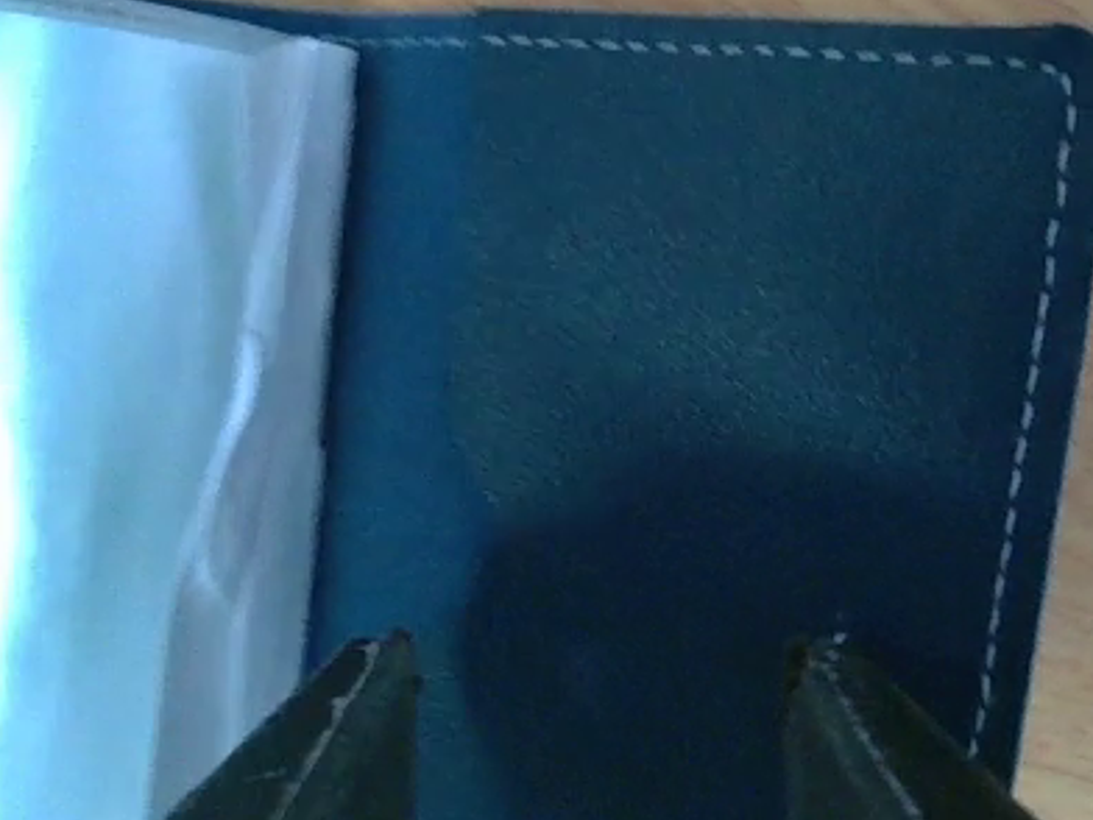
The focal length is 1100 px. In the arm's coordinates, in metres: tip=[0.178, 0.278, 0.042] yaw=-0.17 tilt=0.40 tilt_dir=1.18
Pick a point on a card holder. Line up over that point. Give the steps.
Card holder: at (712, 375)
Where the gripper would land: (575, 591)
Offset right in the image ≈ 0.015 m
Offset up in the image ≈ 0.025 m
Image right, in the arm's axes = (cos(yaw), sin(yaw)) = (cos(-0.17), sin(-0.17)) = (0.986, -0.169)
Image up, in the arm's axes = (-sin(yaw), cos(yaw)) = (0.169, 0.986)
Move = offset right × image right + offset up × image up = 0.015 × (0.986, -0.169) + 0.025 × (0.169, 0.986) = (0.019, 0.022) m
Goal = tip + move = (0.178, 0.278) + (0.019, 0.022) = (0.197, 0.300) m
Length of the move = √(0.019² + 0.022²) = 0.029 m
Already lined up (within 0.02 m)? 0.029 ≥ 0.02, so no
